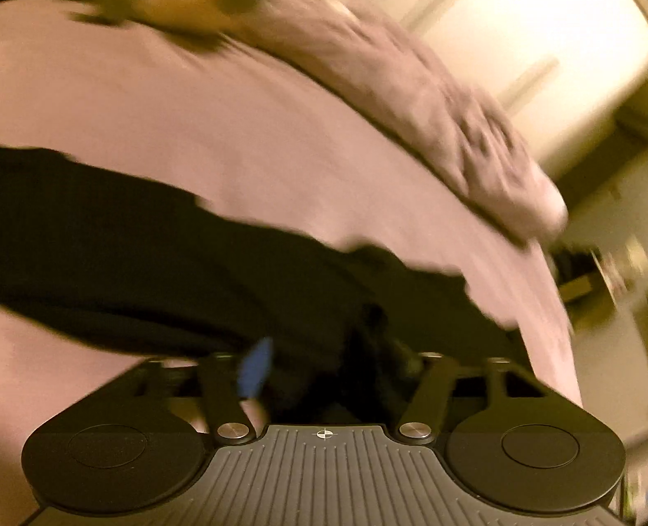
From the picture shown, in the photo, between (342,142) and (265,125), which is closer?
(265,125)

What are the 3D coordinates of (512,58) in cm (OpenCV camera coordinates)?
(123.5, -133.7, 139.2)

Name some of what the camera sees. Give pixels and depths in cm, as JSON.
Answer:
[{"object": "sheet", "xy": [157, 97], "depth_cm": 23.8}, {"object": "garment", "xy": [157, 262], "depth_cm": 15.8}]

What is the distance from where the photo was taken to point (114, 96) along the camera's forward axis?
0.671ft

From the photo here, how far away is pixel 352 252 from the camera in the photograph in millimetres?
271

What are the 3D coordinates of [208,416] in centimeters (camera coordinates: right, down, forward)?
(-2.8, 3.7, 6.4)

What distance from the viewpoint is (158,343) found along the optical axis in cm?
14.1

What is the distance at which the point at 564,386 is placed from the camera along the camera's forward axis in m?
0.449

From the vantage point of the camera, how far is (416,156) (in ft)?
1.875

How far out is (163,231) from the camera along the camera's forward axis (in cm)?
17.1

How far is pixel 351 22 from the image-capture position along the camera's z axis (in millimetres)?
501

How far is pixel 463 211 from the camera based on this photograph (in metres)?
0.552

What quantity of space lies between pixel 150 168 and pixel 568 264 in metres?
2.621

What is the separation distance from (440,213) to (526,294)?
288mm

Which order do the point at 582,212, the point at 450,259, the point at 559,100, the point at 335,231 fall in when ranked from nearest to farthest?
the point at 335,231
the point at 450,259
the point at 559,100
the point at 582,212

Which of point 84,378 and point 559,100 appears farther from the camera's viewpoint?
point 559,100

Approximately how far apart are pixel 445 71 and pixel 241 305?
107.7 centimetres

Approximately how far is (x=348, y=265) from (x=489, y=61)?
2.077 meters
